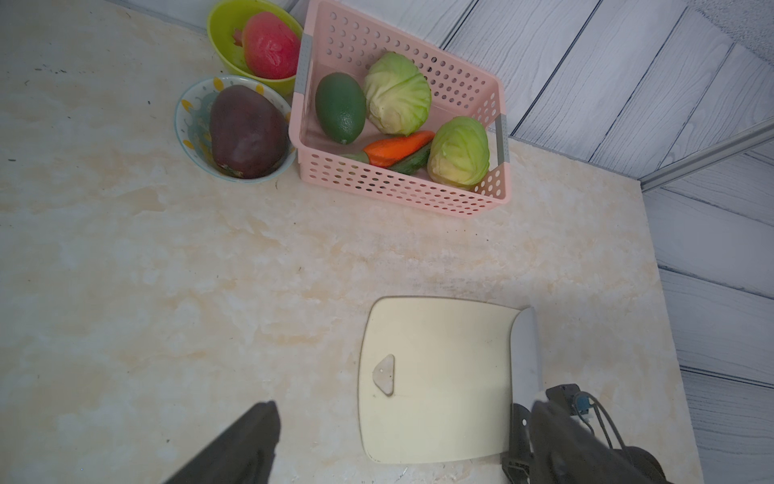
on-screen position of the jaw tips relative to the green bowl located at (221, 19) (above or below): Below
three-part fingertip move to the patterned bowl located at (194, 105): Left: 211 mm, then up: 86 mm, then forward: 261 mm
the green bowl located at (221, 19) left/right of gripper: Left
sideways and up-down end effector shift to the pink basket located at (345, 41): Left: 65 mm, then up: 160 mm
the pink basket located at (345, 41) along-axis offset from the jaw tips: 400 mm
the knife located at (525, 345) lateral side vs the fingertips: Right
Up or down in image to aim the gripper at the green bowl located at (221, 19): Up
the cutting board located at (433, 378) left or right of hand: Right
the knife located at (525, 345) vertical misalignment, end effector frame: Down: 236 mm
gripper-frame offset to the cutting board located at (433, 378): Right: 56 mm, then down: 222 mm, then forward: 189 mm
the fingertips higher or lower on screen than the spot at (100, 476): Higher
